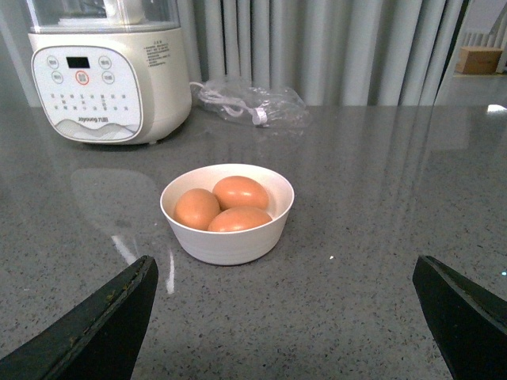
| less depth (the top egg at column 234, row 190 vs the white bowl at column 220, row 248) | the white bowl |
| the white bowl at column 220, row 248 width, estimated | 10.6 cm |
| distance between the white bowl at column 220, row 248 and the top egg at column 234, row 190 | 7.3 cm |
